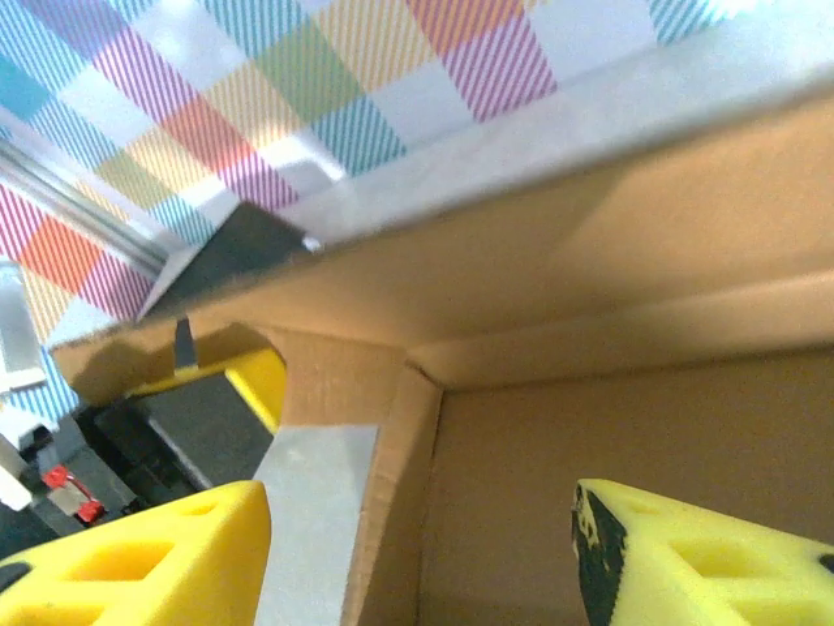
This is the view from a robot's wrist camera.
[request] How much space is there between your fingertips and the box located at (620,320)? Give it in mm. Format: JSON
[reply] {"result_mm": 153}
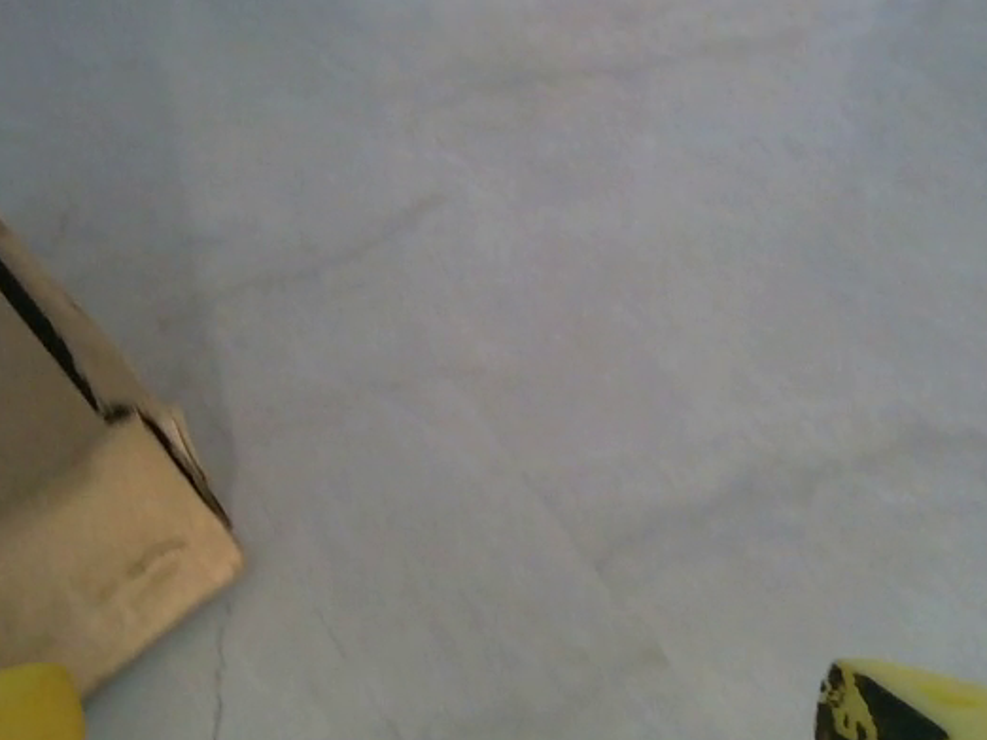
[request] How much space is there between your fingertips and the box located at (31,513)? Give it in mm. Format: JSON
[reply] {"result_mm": 79}
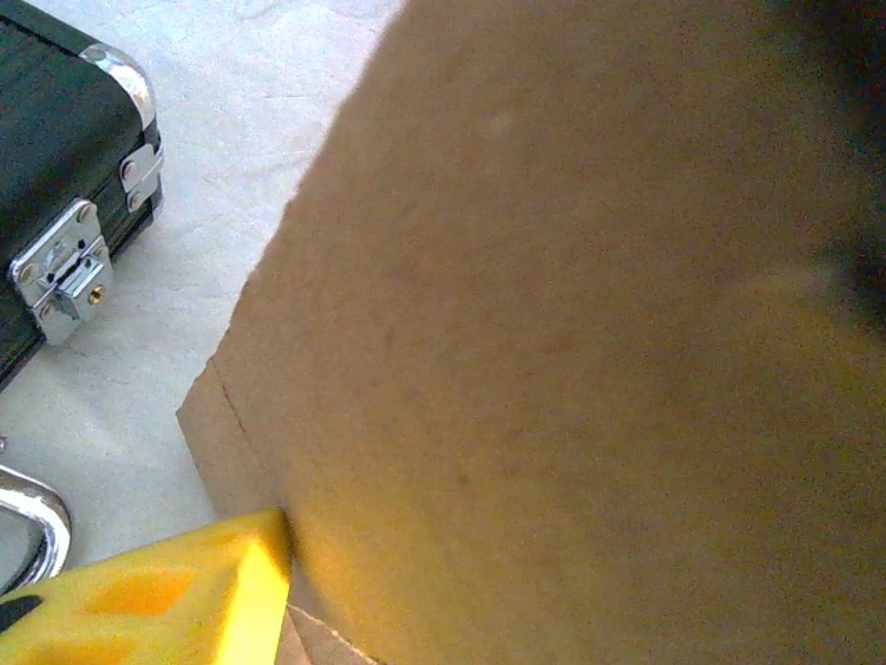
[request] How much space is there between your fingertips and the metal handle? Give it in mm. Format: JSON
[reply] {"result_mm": 105}
